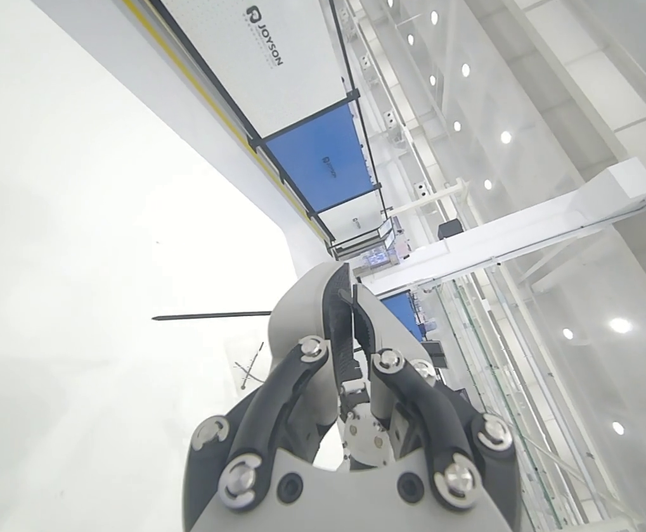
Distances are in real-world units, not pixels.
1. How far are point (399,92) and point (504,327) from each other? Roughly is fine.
4.7m
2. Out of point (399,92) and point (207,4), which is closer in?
point (207,4)
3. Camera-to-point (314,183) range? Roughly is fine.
2.9m
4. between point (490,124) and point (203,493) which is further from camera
point (490,124)
